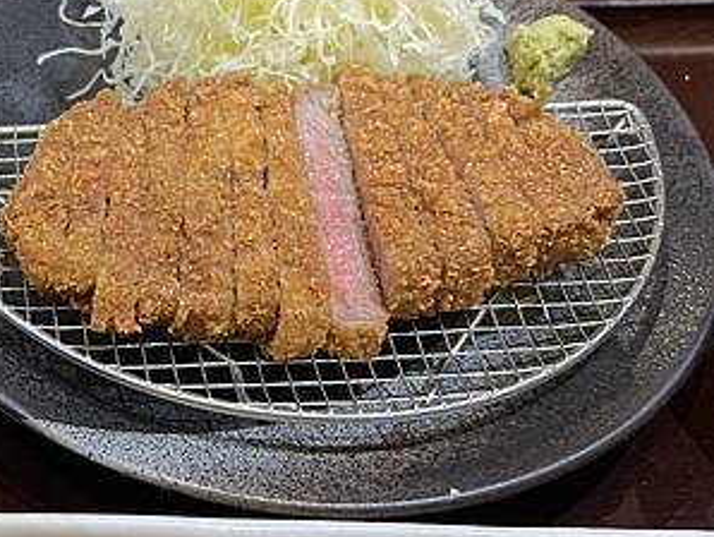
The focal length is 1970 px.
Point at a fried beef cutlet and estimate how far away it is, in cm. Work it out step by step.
Pixel: (300, 207)
Edge pixels: (3, 221), (616, 188)
Apparent size = √((616 − 3)² + (221 − 188)²) = 614 px
Actual size ≈ 18.9 cm
Distance = focal length × actual size ÷ apparent size = 1970 × 18.9 ÷ 614 = 60.6 cm
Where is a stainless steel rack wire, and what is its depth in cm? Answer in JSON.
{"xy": [315, 387], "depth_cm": 58.9}
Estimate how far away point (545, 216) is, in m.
0.60
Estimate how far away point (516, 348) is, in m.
0.60
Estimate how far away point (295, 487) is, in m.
0.56
